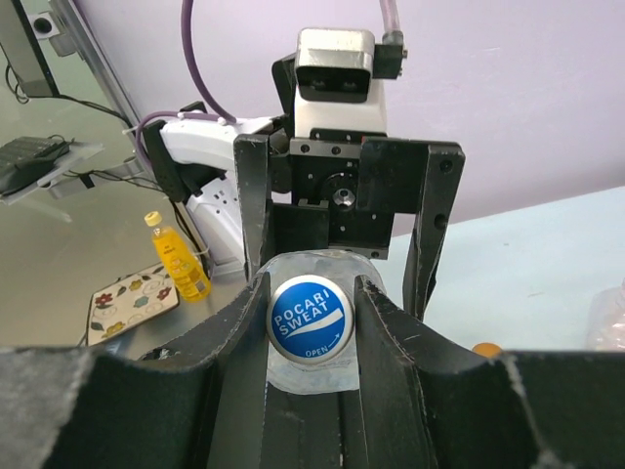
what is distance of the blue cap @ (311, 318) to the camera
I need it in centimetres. Approximately 12.6 cm
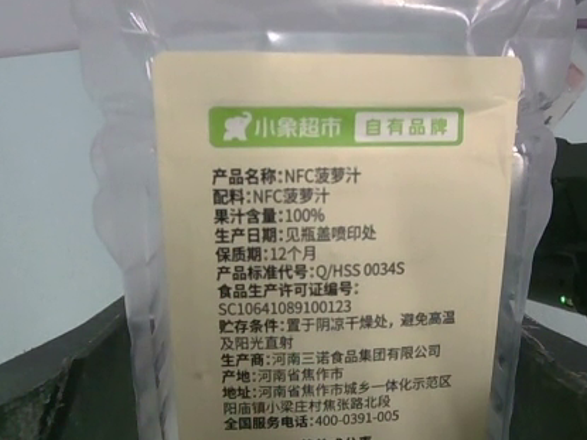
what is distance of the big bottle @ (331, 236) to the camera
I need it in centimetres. Approximately 8.4 cm
